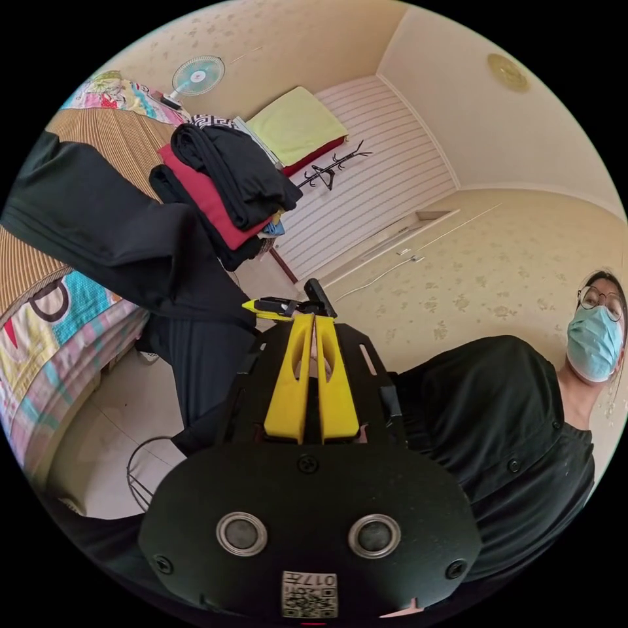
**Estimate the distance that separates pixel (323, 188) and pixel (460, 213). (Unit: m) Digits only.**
1.648

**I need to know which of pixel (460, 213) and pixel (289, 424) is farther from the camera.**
pixel (460, 213)

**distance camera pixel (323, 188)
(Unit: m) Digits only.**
2.045

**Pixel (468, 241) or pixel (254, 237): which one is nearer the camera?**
pixel (254, 237)

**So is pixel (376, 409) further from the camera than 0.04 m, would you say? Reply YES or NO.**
YES

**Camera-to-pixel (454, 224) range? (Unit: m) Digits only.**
1.257

